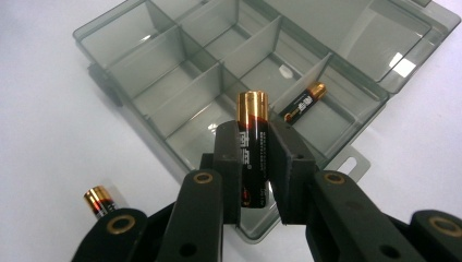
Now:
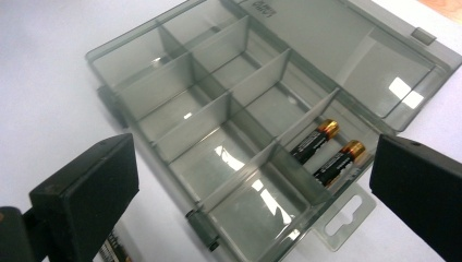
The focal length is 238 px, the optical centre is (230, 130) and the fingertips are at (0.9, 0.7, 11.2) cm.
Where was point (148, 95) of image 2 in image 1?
[140, 72]
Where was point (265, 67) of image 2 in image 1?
[255, 36]
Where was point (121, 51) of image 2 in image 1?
[109, 28]
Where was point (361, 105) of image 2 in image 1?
[354, 69]
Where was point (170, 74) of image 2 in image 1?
[161, 49]
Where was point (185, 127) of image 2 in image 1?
[179, 99]
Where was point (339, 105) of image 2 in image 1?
[333, 71]
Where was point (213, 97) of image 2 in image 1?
[205, 70]
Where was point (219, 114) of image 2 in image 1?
[212, 86]
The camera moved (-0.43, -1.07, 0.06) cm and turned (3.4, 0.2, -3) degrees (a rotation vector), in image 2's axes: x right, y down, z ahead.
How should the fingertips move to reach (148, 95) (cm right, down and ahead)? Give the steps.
Same point in image 1: (140, 72)
Lens distortion: small
With the camera's turn undone = (140, 72) rotated by (-3.4, -0.2, 3) degrees = (143, 82)
Shift in y = 82 - 95 = -13 px
Pixels from centre = 82 - 130 = -48 px
Depth = (focal length * move down - pixels from centre * move ahead) / shift = (238 * (-1.07) - (-48) * 0.06) / (-13) = (-254.66 - (-2.88)) / (-13) = -251.78 / (-13) = 19.4 cm
Right of the camera = (x - centre x) * depth / focal length = (148 - 230) * 19.4 / 238 = -6.7 cm
Down from the camera = (y - centre y) * depth / focal length = (95 - 130) * 19.4 / 238 = -2.9 cm
From the fingertips = (right, down, depth) - fingertips = (-6.7, -2.9, 19.4) - (0.9, 0.7, 11.2) = (-7.6, -3.6, 8.2) cm
Would closing now pinch that exact spot? no
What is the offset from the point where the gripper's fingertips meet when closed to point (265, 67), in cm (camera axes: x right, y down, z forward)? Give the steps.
Same point in image 1: (255, 36)
Lens distortion: small
With the camera's turn undone = (255, 36) rotated by (-3.4, -0.2, 3) degrees = (258, 53)
Shift in y = 53 - 67 = -14 px
Pixels from centre = 53 - 130 = -77 px
Depth = (focal length * move down - pixels from centre * move ahead) / shift = (238 * (-1.07) - (-77) * 0.06) / (-14) = (-254.66 - (-4.62)) / (-14) = -250.04 / (-14) = 17.9 cm
Right of the camera = (x - centre x) * depth / focal length = (265 - 230) * 17.9 / 238 = 2.6 cm
Down from the camera = (y - centre y) * depth / focal length = (67 - 130) * 17.9 / 238 = -4.7 cm
From the fingertips = (right, down, depth) - fingertips = (2.6, -4.7, 17.9) - (0.9, 0.7, 11.2) = (1.7, -5.4, 6.7) cm
Would closing now pinch that exact spot? no
